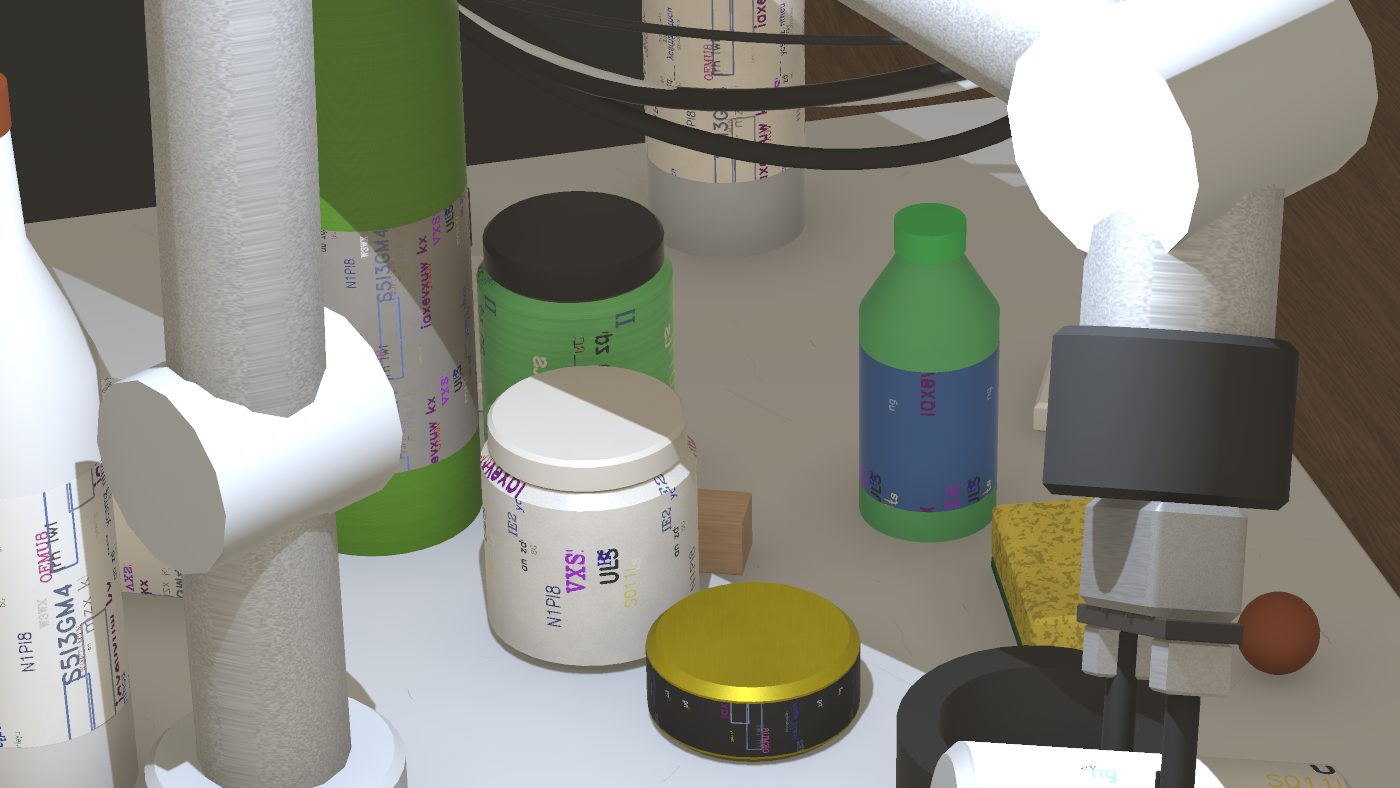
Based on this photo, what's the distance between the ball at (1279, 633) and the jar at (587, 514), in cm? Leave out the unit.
28
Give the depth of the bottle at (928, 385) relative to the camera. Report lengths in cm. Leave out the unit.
186
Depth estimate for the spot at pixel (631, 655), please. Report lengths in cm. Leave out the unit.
181
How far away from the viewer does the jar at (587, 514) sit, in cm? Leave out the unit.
177
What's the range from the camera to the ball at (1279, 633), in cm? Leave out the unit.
178
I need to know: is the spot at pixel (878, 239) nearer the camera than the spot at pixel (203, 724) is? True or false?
false
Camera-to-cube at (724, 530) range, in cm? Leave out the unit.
186
